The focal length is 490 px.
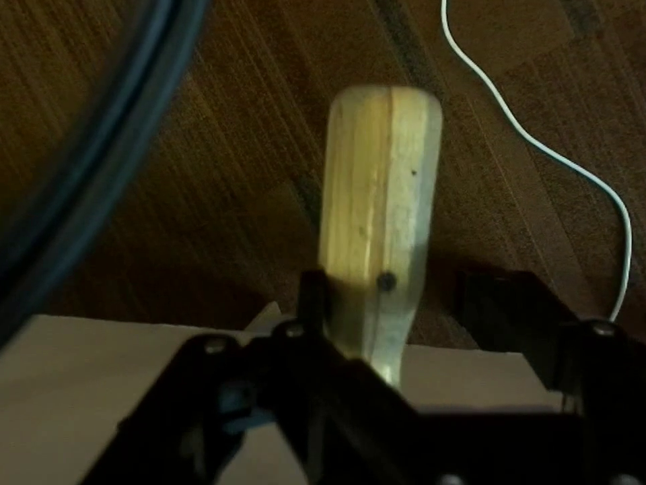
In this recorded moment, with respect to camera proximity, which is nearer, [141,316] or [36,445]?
[36,445]

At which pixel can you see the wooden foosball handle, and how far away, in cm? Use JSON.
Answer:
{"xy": [377, 203], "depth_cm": 15.2}

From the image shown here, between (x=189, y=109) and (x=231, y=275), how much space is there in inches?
13.86

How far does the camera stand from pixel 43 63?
994 millimetres

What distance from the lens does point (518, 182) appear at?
100.1 cm

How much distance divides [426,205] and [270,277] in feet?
2.956

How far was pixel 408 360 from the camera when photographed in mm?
407

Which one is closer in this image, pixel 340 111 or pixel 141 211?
pixel 340 111

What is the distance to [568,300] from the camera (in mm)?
1034

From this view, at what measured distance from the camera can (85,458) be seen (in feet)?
0.810

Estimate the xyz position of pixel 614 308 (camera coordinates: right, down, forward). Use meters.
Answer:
(0.611, 0.138, 1.034)

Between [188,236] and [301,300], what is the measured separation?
0.939m

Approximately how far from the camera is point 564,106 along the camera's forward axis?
0.978 meters

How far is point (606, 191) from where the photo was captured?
99.6cm

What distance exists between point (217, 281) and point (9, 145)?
1.666 ft

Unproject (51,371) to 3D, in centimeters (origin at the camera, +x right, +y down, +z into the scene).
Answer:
(-18.8, 8.9, 34.2)

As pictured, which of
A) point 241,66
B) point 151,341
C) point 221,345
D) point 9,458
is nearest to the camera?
point 221,345

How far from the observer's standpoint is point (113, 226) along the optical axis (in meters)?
1.040
